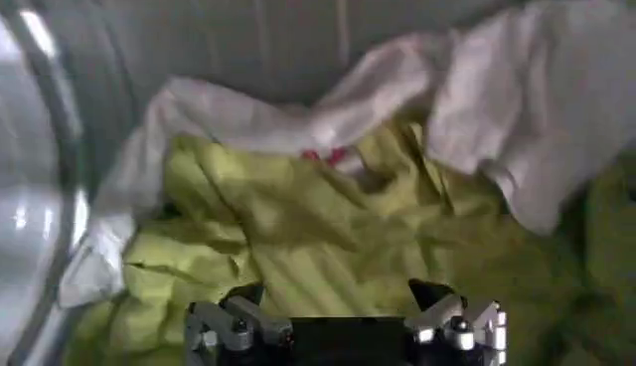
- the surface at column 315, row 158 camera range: 34.3 centimeters
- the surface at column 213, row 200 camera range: 36.6 centimeters
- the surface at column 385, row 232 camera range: 31.3 centimeters
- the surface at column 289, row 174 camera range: 35.0 centimeters
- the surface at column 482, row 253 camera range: 28.8 centimeters
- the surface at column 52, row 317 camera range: 41.8 centimeters
